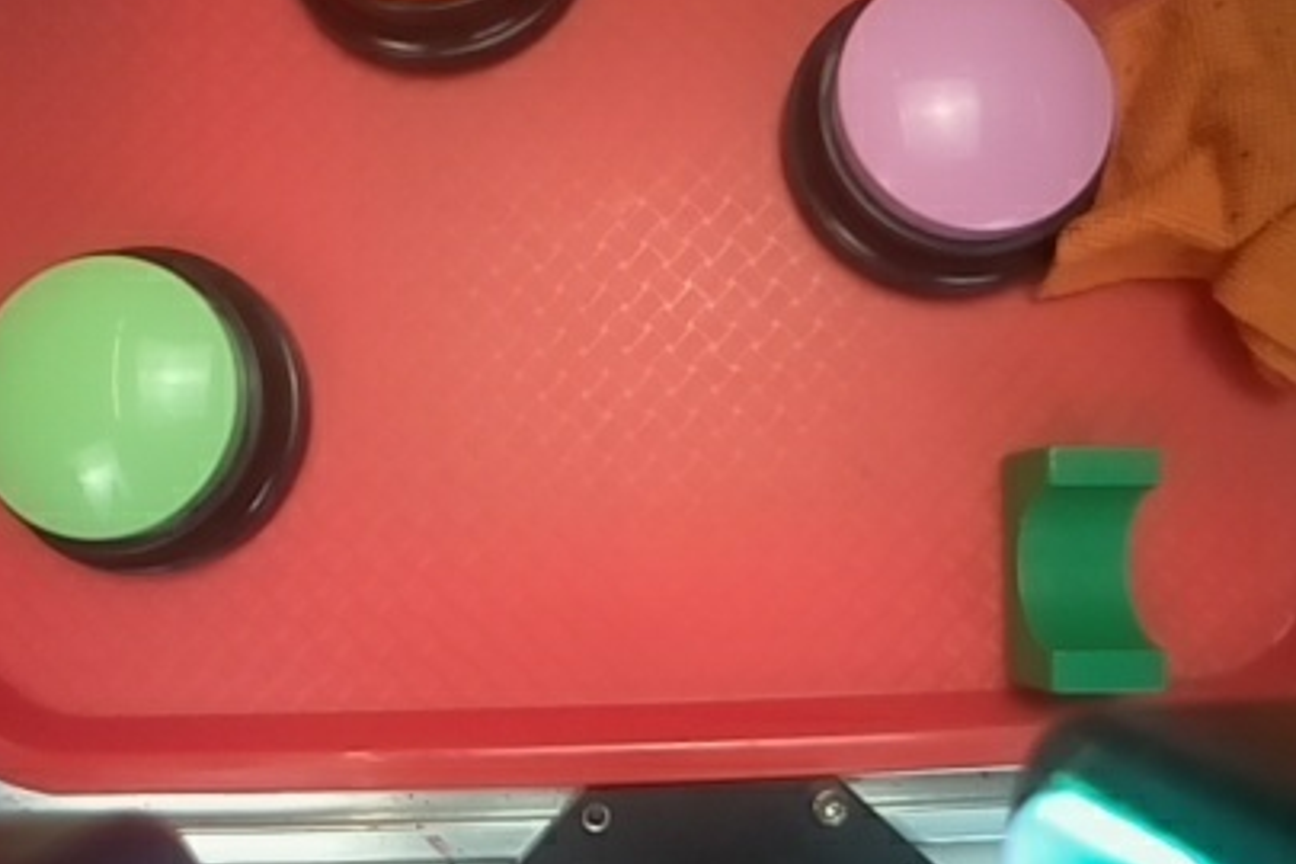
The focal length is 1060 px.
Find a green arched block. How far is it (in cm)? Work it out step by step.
Location: (1080, 564)
Opposite edges: (1081, 448), (1088, 691)
Apparent size = √((1088 − 1081)² + (691 − 448)²) = 243 px
Physical size ≈ 6.1 cm
Distance = focal length × physical size / apparent size = 1060 × 6.1 / 243 = 26.6 cm
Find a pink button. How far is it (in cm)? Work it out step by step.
Location: (968, 100)
Opposite edges: (830, 102), (1112, 102)
Apparent size = 1112 − 830 = 282 px
Physical size ≈ 7.1 cm
Distance = focal length × physical size / apparent size = 1060 × 7.1 / 282 = 26.7 cm
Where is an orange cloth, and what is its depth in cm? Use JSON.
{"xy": [1252, 132], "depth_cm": 25.5}
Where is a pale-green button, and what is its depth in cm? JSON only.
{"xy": [110, 398], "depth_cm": 25.2}
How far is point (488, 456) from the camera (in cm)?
28.5
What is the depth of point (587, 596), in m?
0.284
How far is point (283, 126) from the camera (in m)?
0.289
